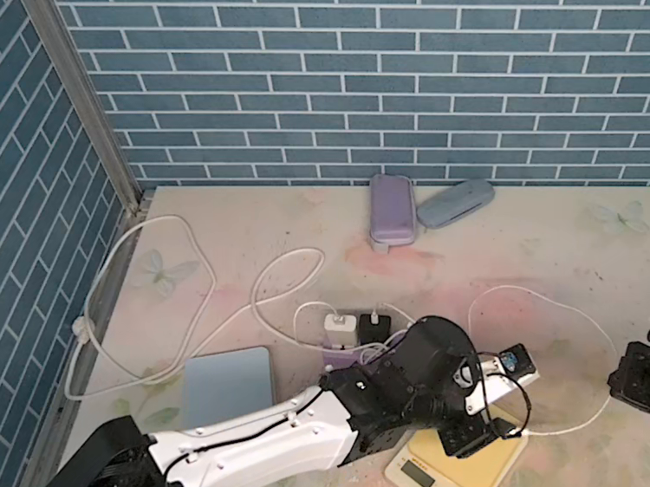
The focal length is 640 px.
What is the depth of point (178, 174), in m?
1.237
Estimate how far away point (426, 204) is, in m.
1.193
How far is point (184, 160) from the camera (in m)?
1.213
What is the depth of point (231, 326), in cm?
103.5
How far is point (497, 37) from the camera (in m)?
1.010
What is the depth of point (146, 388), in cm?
96.7
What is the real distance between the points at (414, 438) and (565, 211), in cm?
55.1
